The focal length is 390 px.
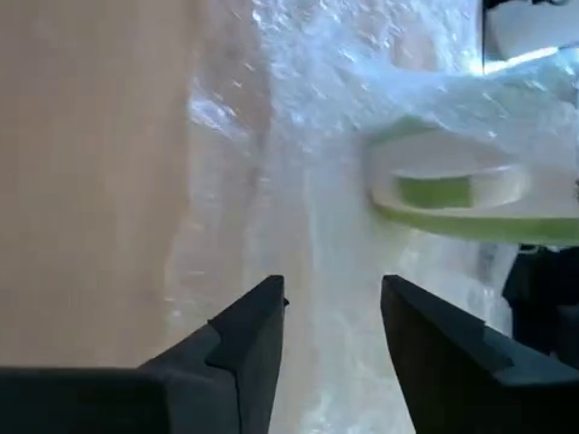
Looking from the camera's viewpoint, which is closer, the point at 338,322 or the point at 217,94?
the point at 217,94

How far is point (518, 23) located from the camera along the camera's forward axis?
2.602 meters

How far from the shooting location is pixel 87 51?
0.116m

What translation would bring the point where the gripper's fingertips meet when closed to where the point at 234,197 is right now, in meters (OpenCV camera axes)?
(-0.033, -0.028, 0.049)

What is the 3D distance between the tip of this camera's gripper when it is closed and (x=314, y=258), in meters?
0.088

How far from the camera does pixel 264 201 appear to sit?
6.72 inches

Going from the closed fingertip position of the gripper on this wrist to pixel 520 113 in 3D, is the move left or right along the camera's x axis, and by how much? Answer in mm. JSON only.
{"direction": "right", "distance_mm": 84}

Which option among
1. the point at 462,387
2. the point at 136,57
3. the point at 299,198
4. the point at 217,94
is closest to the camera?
the point at 462,387

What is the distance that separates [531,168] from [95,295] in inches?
6.65

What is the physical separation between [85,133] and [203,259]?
0.193 feet

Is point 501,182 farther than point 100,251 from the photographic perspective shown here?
Yes

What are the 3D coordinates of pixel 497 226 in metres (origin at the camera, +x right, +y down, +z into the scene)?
(0.102, 0.005, 0.190)

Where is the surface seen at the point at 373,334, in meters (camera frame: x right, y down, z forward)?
(0.052, 0.073, 0.242)

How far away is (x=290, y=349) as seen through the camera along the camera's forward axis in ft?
0.599

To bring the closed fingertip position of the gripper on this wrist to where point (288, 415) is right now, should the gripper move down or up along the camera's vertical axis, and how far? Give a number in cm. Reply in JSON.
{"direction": "down", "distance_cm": 7.3}

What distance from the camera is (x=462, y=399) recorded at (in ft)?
0.196

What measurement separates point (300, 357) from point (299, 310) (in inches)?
0.91

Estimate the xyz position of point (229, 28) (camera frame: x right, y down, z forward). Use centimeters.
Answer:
(-2.4, -7.5, 15.7)

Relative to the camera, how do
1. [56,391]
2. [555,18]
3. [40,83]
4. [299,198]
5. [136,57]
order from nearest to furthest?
1. [56,391]
2. [40,83]
3. [136,57]
4. [299,198]
5. [555,18]

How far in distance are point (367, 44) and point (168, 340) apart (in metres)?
0.202

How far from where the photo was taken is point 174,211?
13.8 cm

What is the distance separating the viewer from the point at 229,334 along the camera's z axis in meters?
0.069

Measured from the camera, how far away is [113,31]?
122 mm

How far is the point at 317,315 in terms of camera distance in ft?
0.653

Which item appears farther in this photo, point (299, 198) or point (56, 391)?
point (299, 198)
